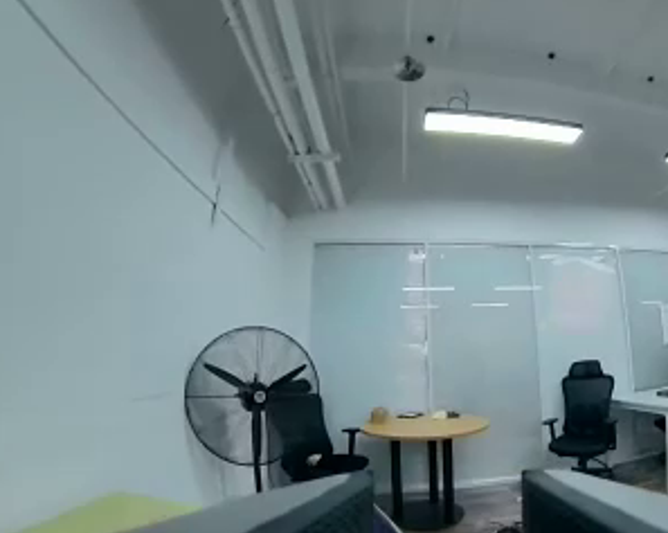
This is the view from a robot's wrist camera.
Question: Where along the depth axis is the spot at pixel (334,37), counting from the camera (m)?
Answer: 2.730 m

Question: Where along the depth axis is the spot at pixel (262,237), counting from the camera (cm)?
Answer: 298.9 cm

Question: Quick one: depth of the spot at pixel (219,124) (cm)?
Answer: 224.9 cm

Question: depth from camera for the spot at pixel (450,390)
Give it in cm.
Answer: 288.0 cm

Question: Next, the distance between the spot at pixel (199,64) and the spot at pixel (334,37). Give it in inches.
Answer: 52.7 in

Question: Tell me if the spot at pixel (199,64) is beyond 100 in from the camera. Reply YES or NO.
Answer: NO

